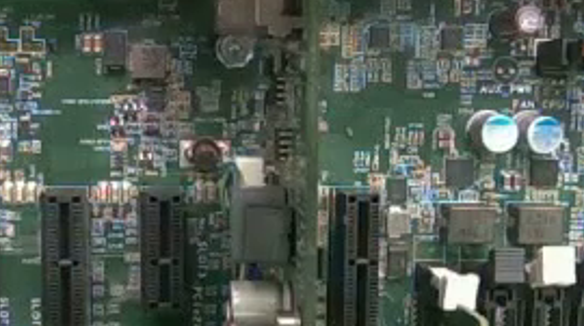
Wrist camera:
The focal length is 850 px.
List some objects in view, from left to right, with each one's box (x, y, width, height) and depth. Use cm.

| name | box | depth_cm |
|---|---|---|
| black expansion slot | [138, 188, 50, 121] | 17.7 |
| silver capacitor | [467, 110, 52, 48] | 17.8 |

